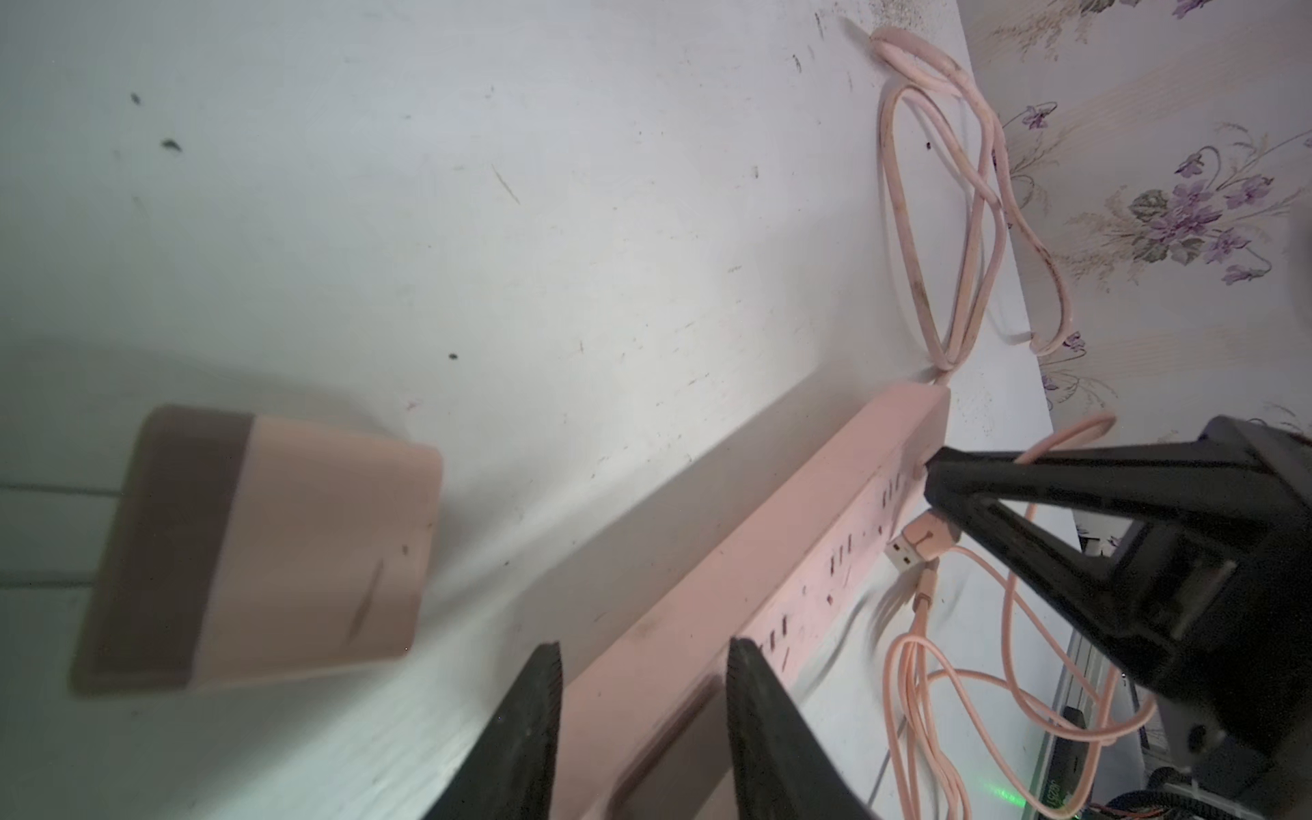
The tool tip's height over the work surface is 0.046 m.
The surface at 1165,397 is 0.071 m above the work surface.
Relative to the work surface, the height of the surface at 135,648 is 0.026 m.
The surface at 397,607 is 0.025 m above the work surface.
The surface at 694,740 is 0.044 m above the work surface.
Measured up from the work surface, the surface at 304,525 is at 0.026 m.
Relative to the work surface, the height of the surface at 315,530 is 0.026 m.
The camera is 0.126 m above the work surface.
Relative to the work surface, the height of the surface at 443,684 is 0.000 m.
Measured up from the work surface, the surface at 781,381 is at 0.000 m.
